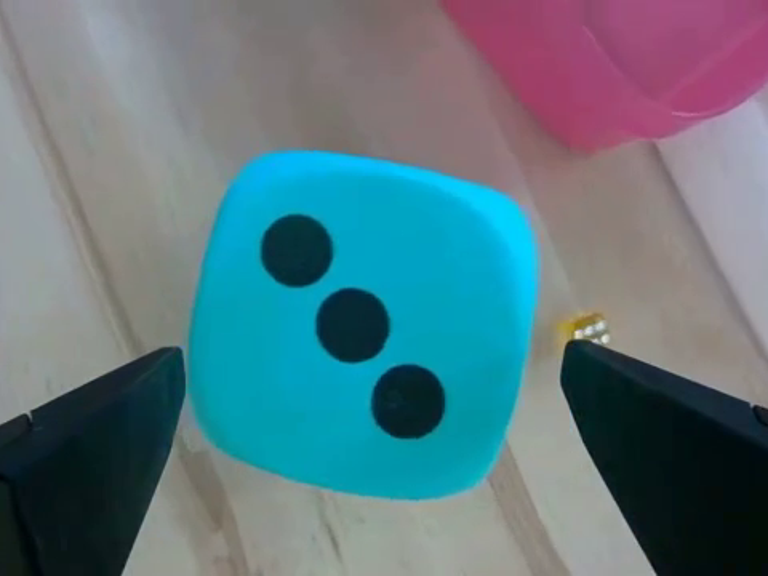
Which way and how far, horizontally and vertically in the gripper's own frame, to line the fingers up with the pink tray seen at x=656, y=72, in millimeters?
To line the gripper up with the pink tray seen at x=656, y=72 in its own frame, it should move 108 millimeters right and 62 millimeters up.
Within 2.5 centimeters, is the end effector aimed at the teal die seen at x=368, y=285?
Yes.
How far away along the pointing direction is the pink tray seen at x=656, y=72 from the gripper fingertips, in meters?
To be level with the pink tray seen at x=656, y=72, the gripper must still advance 0.110 meters.
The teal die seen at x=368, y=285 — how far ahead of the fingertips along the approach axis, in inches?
Moving straight along its axis, the tool tip reaches the level of the teal die seen at x=368, y=285 after 0.6 inches.
